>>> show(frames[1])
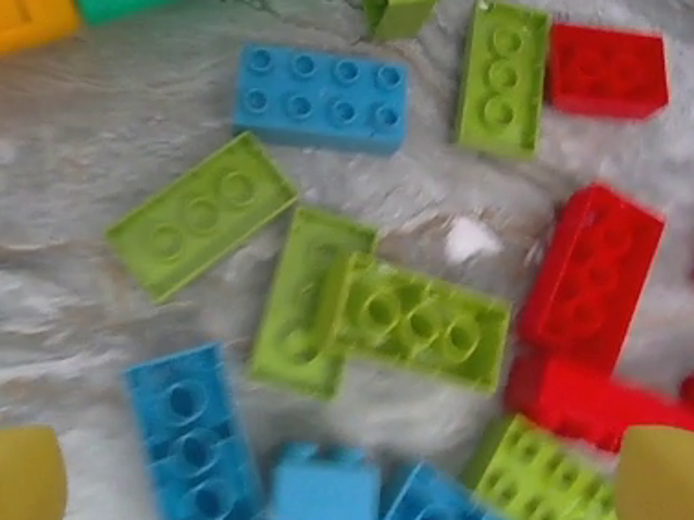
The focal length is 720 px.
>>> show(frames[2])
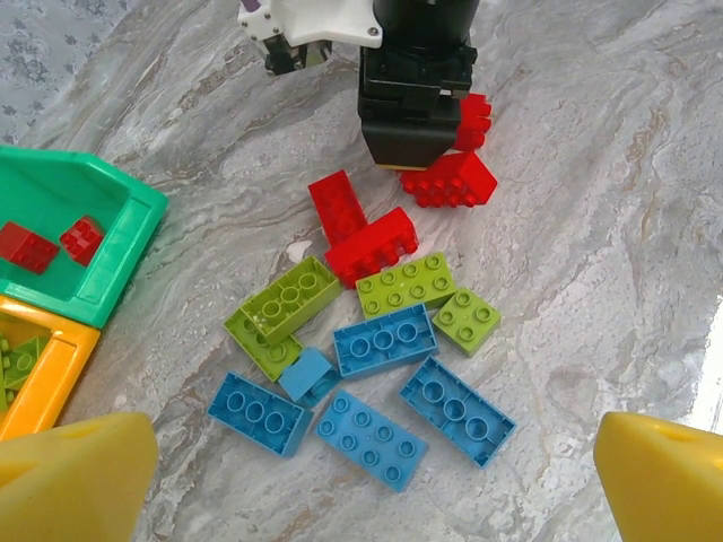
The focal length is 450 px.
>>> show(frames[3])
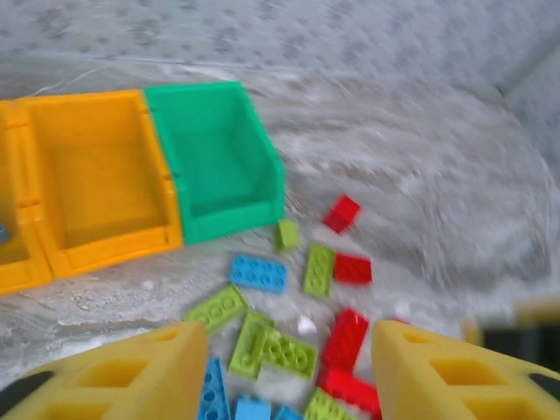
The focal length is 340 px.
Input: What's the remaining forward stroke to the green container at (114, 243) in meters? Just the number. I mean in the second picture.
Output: 0.255
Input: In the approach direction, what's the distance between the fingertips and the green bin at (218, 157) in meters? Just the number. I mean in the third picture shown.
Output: 0.379
